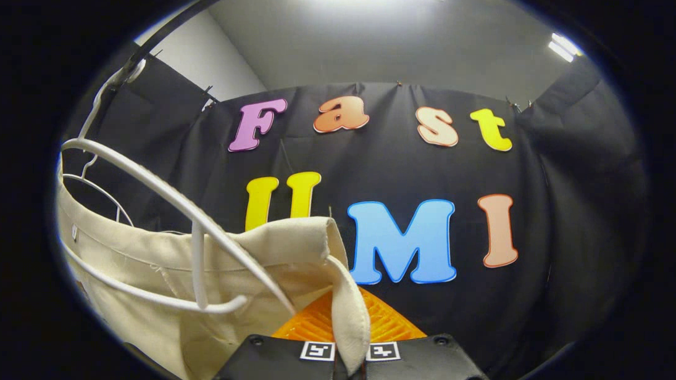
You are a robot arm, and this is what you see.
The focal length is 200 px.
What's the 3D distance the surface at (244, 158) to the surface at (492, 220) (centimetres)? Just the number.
98.4
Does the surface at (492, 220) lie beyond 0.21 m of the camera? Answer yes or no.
Yes.
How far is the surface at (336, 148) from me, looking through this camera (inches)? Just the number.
28.0
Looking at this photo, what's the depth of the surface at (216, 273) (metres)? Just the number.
0.143
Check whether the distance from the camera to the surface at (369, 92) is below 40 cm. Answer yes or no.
No.
